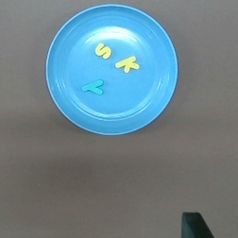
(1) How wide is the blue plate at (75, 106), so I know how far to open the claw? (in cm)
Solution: 19.9 centimeters.
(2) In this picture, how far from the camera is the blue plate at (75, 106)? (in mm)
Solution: 571 millimeters.
